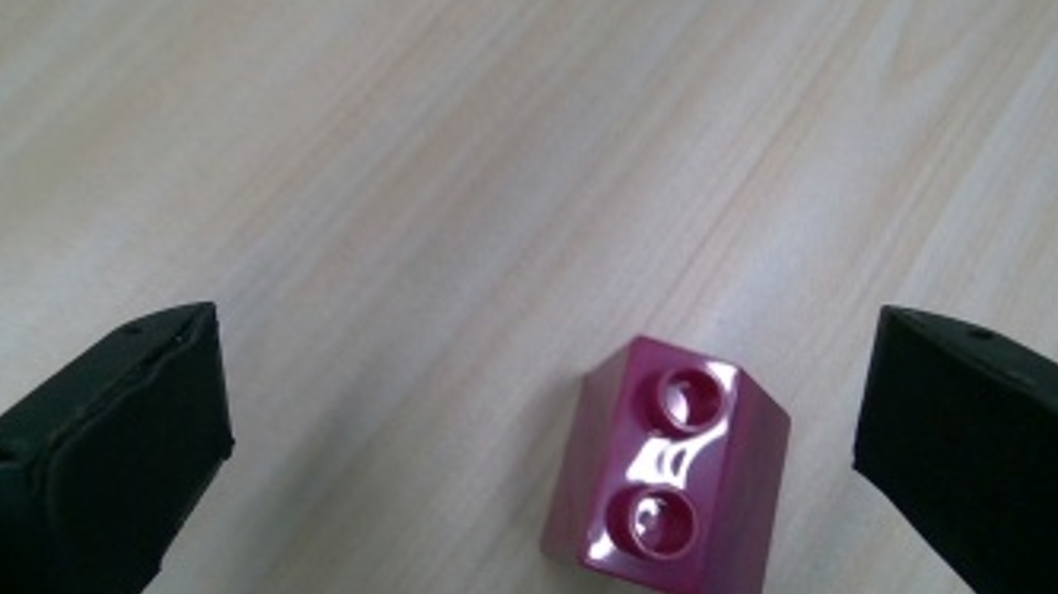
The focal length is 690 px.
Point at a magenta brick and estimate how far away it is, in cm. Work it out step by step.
Location: (665, 503)
Edge pixels: (647, 586), (707, 356)
Size in pixels = sqrt((707 - 647)**2 + (586 - 356)**2) = 238 px
Real size ~ 3.0 cm
Depth = focal length * real size / size in pixels = 690 * 3.0 / 238 = 8.7 cm
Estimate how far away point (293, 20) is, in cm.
14.0
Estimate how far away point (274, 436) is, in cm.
11.6
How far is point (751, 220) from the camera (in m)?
0.135
